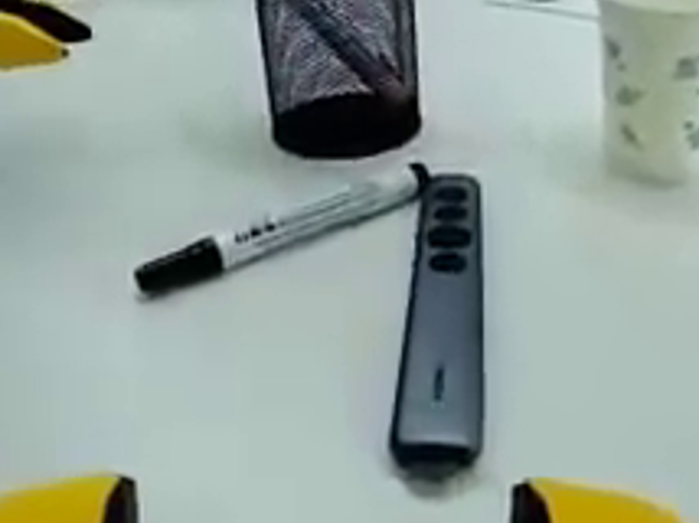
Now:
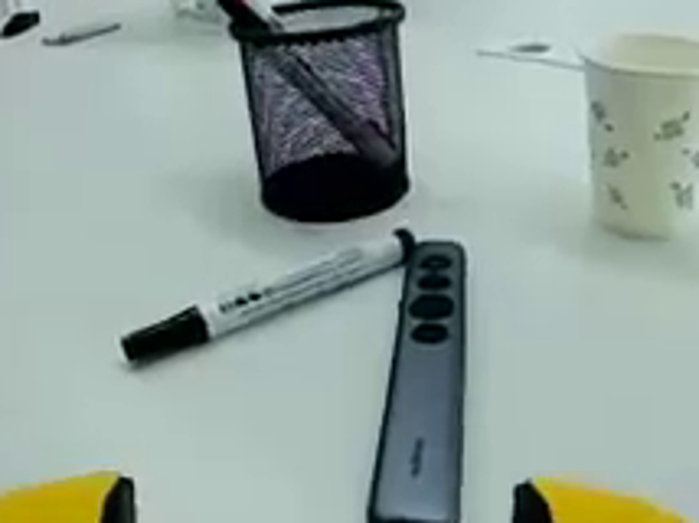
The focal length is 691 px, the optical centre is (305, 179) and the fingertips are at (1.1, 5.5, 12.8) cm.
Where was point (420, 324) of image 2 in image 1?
[438, 253]
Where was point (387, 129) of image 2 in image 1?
[398, 67]
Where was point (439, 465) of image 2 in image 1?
[460, 391]
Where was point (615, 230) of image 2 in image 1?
[626, 172]
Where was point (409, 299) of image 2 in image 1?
[426, 229]
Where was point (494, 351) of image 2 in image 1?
[512, 282]
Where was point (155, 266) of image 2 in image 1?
[164, 202]
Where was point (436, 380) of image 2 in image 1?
[454, 308]
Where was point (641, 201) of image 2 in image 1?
[655, 139]
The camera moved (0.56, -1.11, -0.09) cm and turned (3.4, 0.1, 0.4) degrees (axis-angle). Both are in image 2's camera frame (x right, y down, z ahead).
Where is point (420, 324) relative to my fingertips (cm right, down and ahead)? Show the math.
In image 1: (438, 253)
Lens distortion: too large to triangulate
Estimated depth ≈ 23.9 cm
Right of the camera ≈ 4.1 cm
Down from the camera ≈ 5.2 cm
From the fingertips = (right, down, depth) − fingertips = (4.1, 5.2, 23.9) − (1.1, 5.5, 12.8) = (3.0, -0.3, 11.1) cm
Between the fingers? no
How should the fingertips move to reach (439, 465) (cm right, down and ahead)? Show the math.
In image 1: (460, 391)
Lens distortion: too large to triangulate
Estimated depth ≈ 17.8 cm
Right of the camera ≈ 3.7 cm
Down from the camera ≈ 8.0 cm
From the fingertips = (right, down, depth) − fingertips = (3.7, 8.0, 17.8) − (1.1, 5.5, 12.8) = (2.6, 2.5, 5.0) cm
Between the fingers? no
